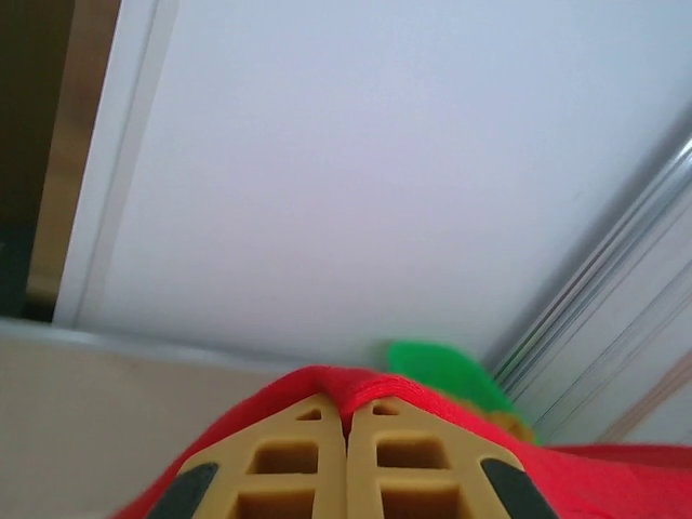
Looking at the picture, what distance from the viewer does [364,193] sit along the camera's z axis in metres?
0.755

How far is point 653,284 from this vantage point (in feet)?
2.699

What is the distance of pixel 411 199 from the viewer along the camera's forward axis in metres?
0.787

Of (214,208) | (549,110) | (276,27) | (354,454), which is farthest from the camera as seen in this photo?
(549,110)

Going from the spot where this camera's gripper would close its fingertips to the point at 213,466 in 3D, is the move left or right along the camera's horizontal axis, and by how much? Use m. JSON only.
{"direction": "left", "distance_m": 0.020}

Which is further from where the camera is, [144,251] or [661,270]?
[661,270]

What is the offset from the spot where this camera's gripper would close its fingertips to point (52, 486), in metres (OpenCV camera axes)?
(-0.339, 0.233, 0.393)

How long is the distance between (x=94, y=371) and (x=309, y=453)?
2.255ft

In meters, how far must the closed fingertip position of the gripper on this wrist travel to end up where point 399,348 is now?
0.838

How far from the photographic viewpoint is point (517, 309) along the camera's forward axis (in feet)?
3.433

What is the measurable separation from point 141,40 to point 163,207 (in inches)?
9.62

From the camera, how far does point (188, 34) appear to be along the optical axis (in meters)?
0.563

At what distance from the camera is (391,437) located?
7.2 centimetres

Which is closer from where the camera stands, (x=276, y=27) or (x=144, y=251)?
(x=276, y=27)

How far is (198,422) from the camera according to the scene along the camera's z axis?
644 millimetres

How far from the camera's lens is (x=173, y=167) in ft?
2.137

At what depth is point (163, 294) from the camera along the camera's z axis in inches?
30.36

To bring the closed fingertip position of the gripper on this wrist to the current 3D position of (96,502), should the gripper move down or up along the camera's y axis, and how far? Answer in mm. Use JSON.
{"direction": "down", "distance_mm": 256}

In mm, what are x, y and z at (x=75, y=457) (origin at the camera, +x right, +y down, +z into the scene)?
(-335, 252, 523)

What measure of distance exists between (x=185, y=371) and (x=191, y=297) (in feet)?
0.461

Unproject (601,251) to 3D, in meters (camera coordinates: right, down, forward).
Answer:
(0.577, -0.012, 0.927)

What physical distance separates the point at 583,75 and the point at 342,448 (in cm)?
86.9

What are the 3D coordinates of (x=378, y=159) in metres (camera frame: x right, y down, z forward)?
(0.064, -0.168, 0.728)

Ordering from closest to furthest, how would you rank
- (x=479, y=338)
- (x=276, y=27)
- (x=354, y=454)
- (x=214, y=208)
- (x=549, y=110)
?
(x=354, y=454), (x=276, y=27), (x=214, y=208), (x=549, y=110), (x=479, y=338)

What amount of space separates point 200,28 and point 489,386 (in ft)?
2.871

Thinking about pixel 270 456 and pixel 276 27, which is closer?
pixel 270 456

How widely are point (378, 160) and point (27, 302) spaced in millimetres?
645
